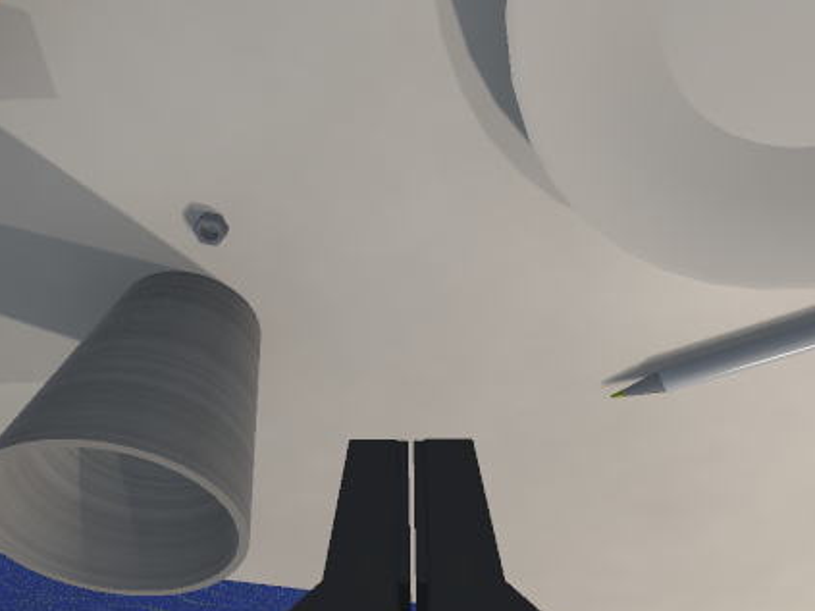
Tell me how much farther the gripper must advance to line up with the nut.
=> 0.114 metres.
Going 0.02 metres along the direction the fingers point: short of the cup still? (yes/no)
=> Yes.
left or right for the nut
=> Left.
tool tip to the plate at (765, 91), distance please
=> 0.151 metres.
